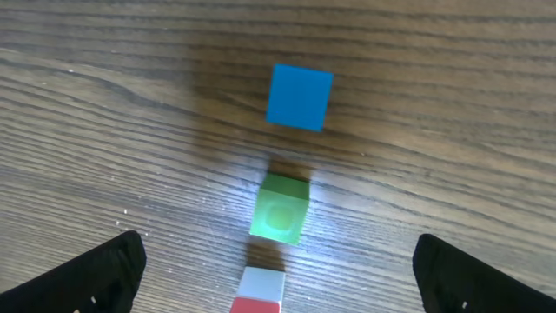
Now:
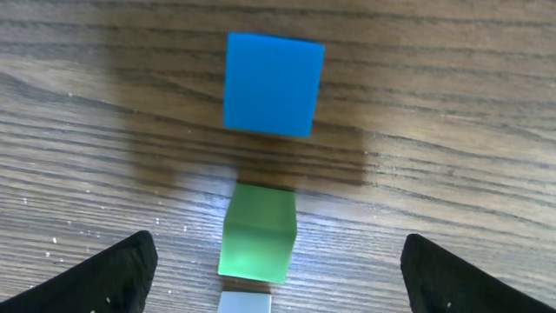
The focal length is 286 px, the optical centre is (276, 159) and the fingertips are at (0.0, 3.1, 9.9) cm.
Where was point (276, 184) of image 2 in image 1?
[296, 176]
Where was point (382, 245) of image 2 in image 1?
[376, 233]
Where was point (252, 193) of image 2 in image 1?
[278, 178]
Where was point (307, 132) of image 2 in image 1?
[319, 127]
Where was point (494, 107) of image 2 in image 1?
[456, 125]
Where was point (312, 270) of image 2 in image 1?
[320, 252]
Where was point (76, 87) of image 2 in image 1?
[167, 98]
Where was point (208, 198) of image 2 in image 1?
[244, 184]
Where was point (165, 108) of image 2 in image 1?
[223, 114]
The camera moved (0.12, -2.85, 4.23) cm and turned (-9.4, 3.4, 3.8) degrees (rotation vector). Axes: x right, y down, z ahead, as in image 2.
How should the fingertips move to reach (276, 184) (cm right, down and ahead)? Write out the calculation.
In image 1: (296, 176)
Lens distortion: small
Corrected for the turn = (296, 176) rotated by (9.4, -3.4, -3.8) degrees = (279, 128)
Shift in y = 128 − 184 = -56 px
Pixels from centre = 128 − 159 = -31 px
Depth = (focal length × move down − pixels from centre × move ahead) ÷ shift = (286 × (-2.85) − (-31) × 4.23) ÷ (-56) = (-815.1 − (-131.13)) ÷ (-56) = -683.97 ÷ (-56) = 12.2 cm
Right of the camera = (x − centre x) × depth ÷ focal length = (276 − 276) × 12.2 ÷ 286 = 0.0 cm
Down from the camera = (y − centre y) × depth ÷ focal length = (184 − 159) × 12.2 ÷ 286 = 1.1 cm
From the fingertips = (right, down, depth) − fingertips = (0.0, 1.1, 12.2) − (0.0, 3.1, 9.9) = (0.0, -2.0, 2.3) cm
Would the fingertips close on that exact spot? no
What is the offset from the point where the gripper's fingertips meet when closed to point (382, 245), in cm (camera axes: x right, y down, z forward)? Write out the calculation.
In image 1: (376, 233)
Lens distortion: small
Corrected for the turn = (376, 233) rotated by (9.4, -3.4, -3.8) degrees = (358, 178)
Shift in y = 178 − 245 = -67 px
Pixels from centre = 178 − 159 = 19 px
Depth = (focal length × move down − pixels from centre × move ahead) ÷ shift = (286 × (-2.85) − 19 × 4.23) ÷ (-67) = (-815.1 − 80.37) ÷ (-67) = -895.47 ÷ (-67) = 13.4 cm
Right of the camera = (x − centre x) × depth ÷ focal length = (382 − 276) × 13.4 ÷ 286 = 5.0 cm
Down from the camera = (y − centre y) × depth ÷ focal length = (245 − 159) × 13.4 ÷ 286 = 4.0 cm
From the fingertips = (right, down, depth) − fingertips = (5.0, 4.0, 13.4) − (0.0, 3.1, 9.9) = (5.0, 0.9, 3.5) cm
Would the fingertips close on that exact spot? no
